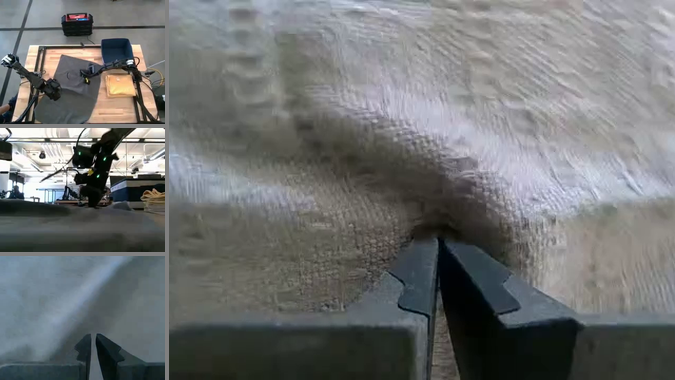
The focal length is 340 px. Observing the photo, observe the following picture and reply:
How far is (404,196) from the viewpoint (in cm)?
10.0

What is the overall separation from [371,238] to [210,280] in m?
0.04

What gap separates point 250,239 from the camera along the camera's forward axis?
87 millimetres

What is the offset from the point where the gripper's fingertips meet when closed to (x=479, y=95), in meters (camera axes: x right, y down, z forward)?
(0.011, -0.050, 0.002)

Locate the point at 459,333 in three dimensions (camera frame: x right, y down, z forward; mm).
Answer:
(9, 33, 79)

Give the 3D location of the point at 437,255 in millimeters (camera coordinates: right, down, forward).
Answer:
(4, 16, 87)

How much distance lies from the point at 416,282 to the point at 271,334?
0.128ft

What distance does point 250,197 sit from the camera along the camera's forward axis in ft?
0.28

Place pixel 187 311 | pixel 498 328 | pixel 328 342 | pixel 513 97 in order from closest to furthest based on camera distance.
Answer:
pixel 328 342
pixel 498 328
pixel 187 311
pixel 513 97

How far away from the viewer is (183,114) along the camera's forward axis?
86 millimetres

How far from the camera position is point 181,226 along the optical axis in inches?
3.25

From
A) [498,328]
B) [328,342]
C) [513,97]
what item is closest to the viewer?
[328,342]

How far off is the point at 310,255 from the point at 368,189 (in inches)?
0.94

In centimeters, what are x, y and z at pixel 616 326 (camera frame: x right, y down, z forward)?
(2.0, 1.4, 3.4)

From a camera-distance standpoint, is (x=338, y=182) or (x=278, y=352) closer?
(x=278, y=352)

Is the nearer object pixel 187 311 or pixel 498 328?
pixel 498 328

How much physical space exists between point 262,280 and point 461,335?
5.3 cm

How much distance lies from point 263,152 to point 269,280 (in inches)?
1.35

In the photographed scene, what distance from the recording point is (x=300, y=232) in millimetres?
90

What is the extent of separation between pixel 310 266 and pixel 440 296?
0.04 metres

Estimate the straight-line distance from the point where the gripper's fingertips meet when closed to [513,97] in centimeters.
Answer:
5.5

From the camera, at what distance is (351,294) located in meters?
0.09

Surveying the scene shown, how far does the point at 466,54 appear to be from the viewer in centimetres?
11.2

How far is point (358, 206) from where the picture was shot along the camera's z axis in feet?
0.32

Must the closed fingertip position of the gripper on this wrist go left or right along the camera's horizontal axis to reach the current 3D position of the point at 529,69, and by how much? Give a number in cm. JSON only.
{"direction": "right", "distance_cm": 2.9}

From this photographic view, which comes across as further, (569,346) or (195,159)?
(195,159)
